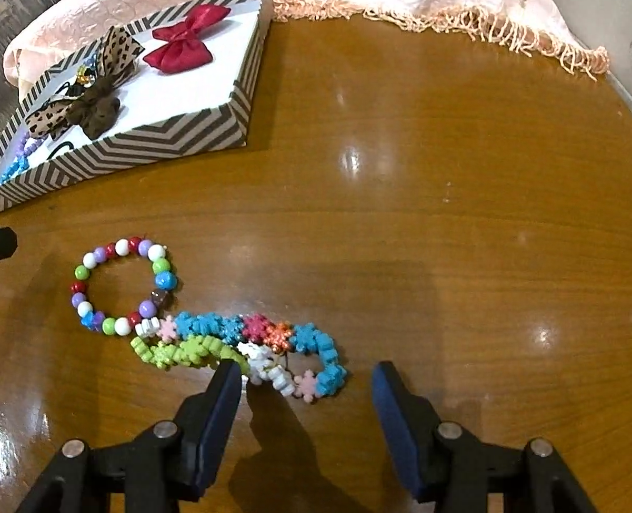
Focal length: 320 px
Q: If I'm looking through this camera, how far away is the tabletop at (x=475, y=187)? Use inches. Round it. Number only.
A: 6
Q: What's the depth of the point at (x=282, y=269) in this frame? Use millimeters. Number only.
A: 149
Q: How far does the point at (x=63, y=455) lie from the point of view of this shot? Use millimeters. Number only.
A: 51
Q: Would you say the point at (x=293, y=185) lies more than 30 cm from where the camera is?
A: No.
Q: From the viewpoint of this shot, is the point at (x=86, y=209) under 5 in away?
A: No.
